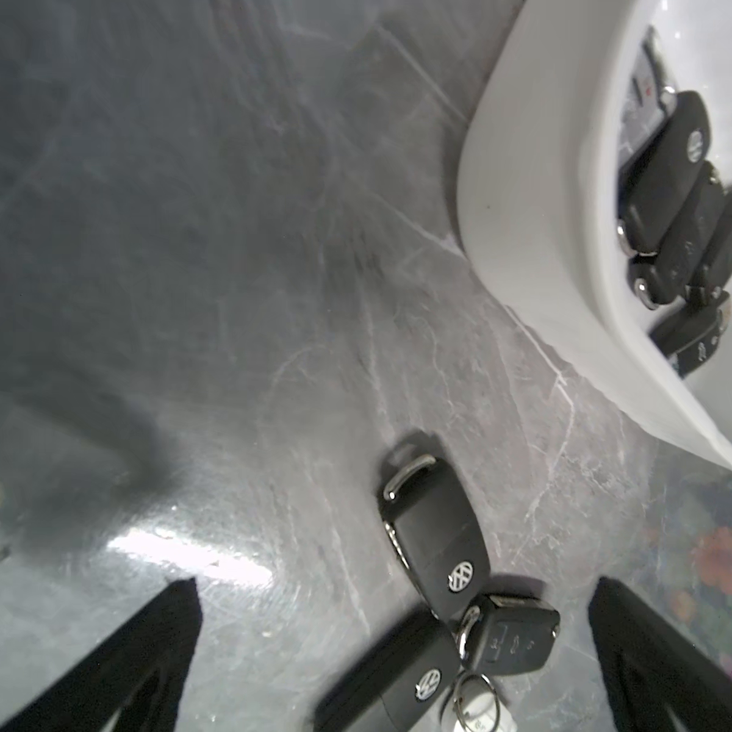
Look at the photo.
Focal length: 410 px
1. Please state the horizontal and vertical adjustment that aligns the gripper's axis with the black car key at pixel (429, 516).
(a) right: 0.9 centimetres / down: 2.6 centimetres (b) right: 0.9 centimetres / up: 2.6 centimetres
(a) right: 0.9 centimetres / down: 2.6 centimetres
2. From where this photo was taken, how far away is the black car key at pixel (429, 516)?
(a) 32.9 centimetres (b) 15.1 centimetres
(b) 15.1 centimetres
